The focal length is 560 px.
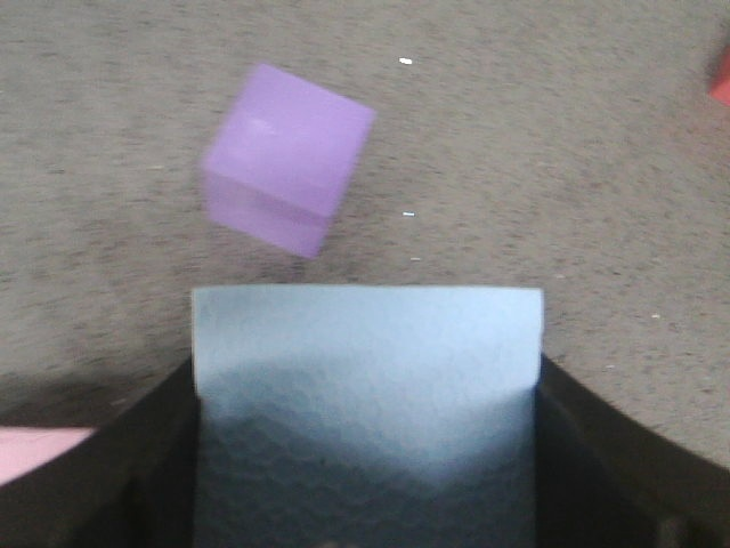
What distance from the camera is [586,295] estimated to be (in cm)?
32.4

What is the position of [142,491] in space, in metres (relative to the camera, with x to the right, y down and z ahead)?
(-0.028, 0.031, 0.071)

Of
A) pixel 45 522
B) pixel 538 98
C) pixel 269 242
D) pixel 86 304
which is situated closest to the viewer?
pixel 45 522

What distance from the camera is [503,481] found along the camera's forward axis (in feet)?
0.30

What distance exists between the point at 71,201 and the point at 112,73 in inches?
3.03

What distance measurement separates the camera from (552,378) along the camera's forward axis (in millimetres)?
97

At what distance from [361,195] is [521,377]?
227 mm

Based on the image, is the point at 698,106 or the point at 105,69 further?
the point at 698,106

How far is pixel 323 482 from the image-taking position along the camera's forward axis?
0.297 ft

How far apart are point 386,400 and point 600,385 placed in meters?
0.25

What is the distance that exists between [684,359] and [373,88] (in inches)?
9.47

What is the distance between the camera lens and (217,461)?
9.1 centimetres

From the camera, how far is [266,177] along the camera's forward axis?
0.788 ft

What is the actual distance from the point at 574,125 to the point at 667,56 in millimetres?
106

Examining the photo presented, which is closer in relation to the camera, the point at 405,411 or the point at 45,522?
the point at 45,522

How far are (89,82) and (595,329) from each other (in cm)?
30.9

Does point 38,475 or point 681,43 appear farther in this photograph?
point 681,43

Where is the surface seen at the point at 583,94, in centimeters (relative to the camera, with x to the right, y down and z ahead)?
(14.5, -10.3, 37.4)

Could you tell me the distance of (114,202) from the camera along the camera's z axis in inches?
11.15

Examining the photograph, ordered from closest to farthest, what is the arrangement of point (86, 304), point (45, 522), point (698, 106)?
1. point (45, 522)
2. point (86, 304)
3. point (698, 106)

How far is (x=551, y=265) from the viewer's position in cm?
32.6

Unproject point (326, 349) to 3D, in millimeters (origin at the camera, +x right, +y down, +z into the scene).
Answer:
(-6, 17, 93)

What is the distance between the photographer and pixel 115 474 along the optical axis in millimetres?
70
